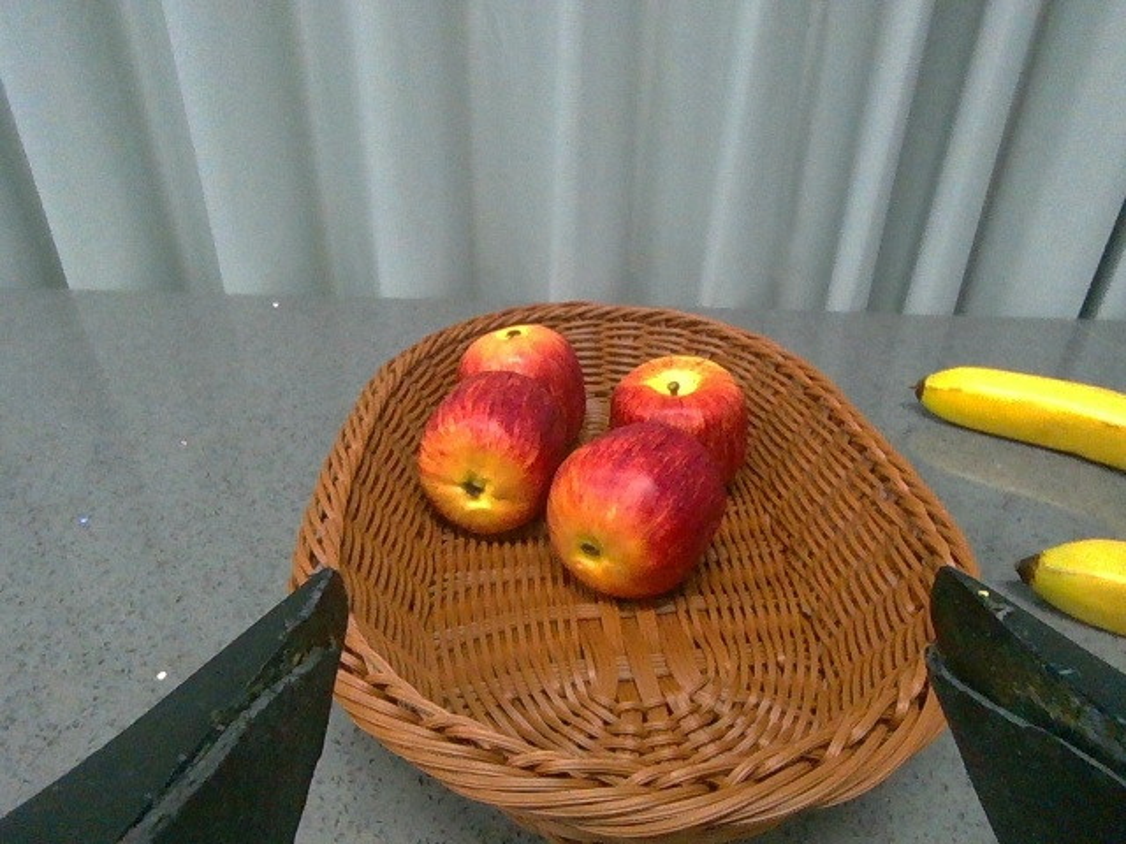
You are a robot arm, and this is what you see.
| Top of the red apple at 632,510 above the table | 7.8 cm. |
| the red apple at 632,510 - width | 6.6 cm. |
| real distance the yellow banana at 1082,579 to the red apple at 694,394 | 18.3 cm. |
